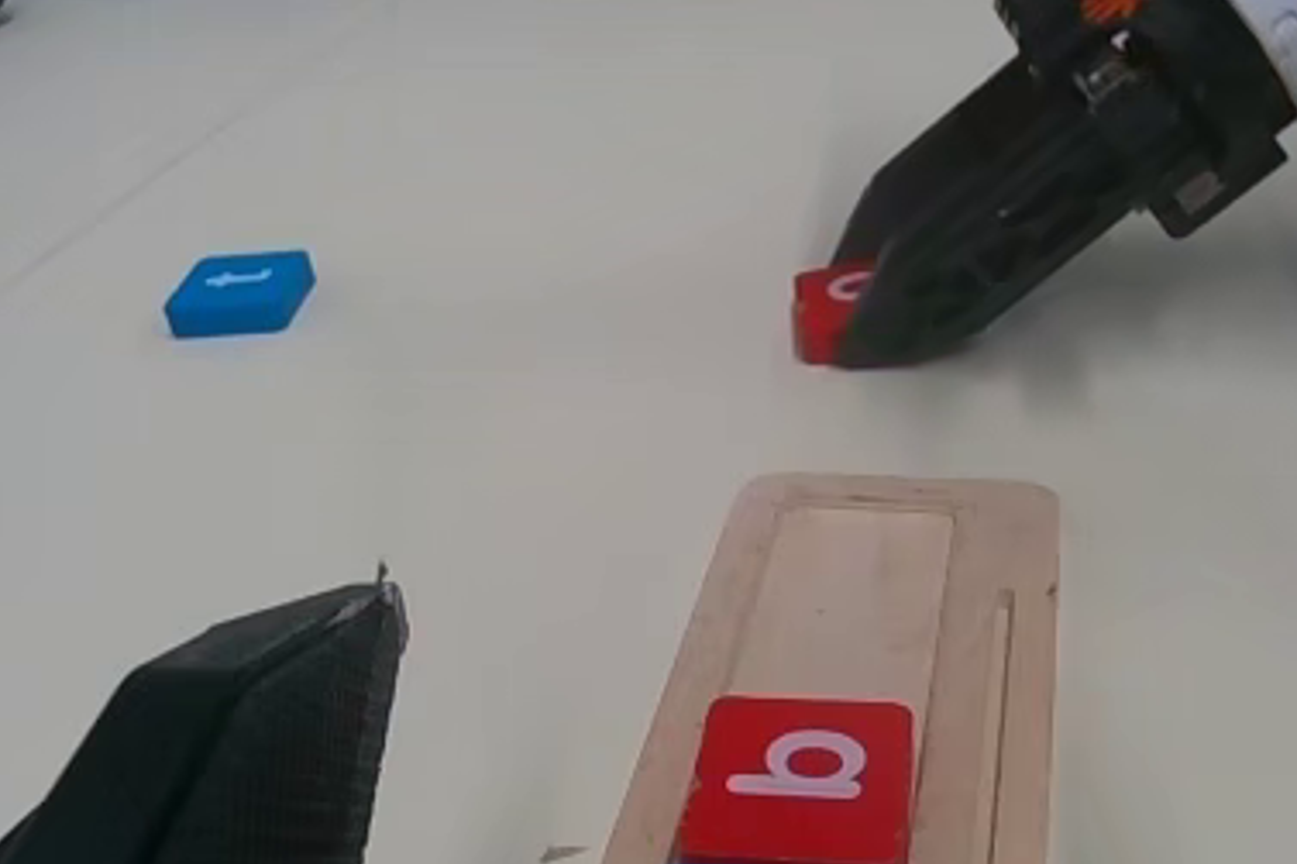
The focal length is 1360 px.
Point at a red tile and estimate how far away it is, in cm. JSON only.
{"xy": [830, 311], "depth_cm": 28.6}
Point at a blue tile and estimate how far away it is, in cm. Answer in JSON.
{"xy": [242, 287], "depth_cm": 32.7}
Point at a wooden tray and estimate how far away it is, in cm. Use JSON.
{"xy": [848, 597], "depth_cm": 21.8}
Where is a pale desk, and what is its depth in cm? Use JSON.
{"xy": [342, 535], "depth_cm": 25.4}
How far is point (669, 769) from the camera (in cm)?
18.9
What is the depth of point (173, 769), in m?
0.071
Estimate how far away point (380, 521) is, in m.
0.256
